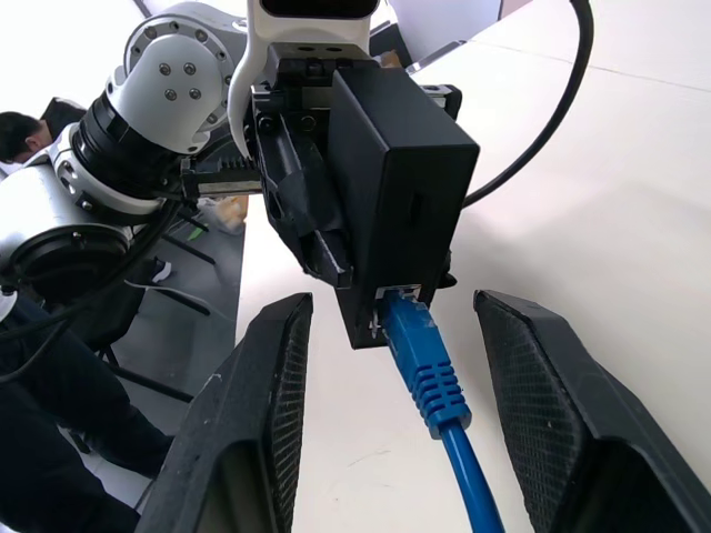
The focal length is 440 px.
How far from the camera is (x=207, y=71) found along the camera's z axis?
8.04 inches

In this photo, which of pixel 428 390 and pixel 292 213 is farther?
pixel 292 213

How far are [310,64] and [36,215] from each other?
177mm

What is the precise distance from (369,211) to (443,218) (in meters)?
0.016

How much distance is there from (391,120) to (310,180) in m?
0.030

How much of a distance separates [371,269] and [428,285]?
0.052ft

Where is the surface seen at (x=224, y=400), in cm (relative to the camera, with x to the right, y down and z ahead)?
(-1.8, 2.0, 6.3)

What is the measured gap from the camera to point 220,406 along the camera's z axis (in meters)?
0.063

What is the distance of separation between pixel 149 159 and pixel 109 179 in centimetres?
2.4

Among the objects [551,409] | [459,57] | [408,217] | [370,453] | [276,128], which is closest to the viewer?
[551,409]

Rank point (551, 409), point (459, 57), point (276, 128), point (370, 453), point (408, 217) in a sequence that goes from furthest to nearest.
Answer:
point (459, 57) > point (370, 453) > point (276, 128) > point (408, 217) > point (551, 409)

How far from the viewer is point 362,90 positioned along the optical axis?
0.329 feet

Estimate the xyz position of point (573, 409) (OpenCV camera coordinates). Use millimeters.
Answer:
(31, 20, 61)

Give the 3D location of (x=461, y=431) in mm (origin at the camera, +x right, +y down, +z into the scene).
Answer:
(19, 28, 75)

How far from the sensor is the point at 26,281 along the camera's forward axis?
0.224m

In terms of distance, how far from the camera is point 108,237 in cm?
24.1

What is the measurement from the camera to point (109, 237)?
0.793 ft

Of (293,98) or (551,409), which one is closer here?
(551,409)

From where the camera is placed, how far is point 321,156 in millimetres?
127

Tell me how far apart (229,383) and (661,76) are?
1.249ft

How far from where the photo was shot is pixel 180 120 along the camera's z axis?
8.52 inches

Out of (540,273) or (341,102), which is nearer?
(341,102)

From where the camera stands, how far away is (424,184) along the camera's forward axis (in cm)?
8.8
